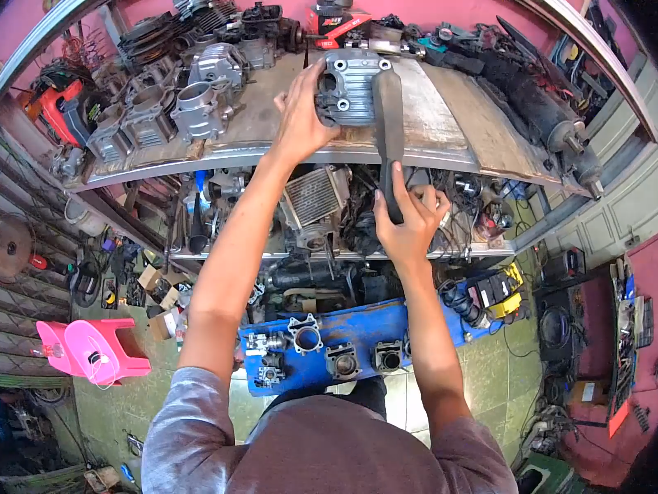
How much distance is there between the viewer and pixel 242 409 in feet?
3.627

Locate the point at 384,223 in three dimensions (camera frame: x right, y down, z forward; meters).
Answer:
(0.076, -0.032, 0.342)

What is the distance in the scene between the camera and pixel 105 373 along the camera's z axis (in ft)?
3.012

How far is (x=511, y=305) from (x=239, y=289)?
98.3 cm

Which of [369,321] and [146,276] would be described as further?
[146,276]

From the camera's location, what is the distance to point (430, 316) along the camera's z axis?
1.158 feet

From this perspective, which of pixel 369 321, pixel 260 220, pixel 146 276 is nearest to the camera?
pixel 260 220

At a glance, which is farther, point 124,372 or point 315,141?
point 124,372

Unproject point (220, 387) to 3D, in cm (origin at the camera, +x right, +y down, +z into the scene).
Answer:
(-11.8, 15.8, 23.3)

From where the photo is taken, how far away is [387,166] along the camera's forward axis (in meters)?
0.319

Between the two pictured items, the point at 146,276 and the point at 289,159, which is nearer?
the point at 289,159

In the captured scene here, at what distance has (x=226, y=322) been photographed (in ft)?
0.977

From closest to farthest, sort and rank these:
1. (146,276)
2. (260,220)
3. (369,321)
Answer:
(260,220) < (369,321) < (146,276)

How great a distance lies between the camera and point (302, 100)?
30.7 cm

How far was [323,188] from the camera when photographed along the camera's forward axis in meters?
0.722

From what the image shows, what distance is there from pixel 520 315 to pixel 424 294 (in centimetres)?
88.5

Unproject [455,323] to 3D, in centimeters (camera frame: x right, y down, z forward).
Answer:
(50.3, 29.9, 88.2)

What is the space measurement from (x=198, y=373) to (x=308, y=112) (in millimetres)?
357

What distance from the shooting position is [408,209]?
12.48 inches

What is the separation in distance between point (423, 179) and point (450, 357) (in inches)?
29.04

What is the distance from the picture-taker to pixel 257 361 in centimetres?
78.9

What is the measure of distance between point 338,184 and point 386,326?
1.707 feet

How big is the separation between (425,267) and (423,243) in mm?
42
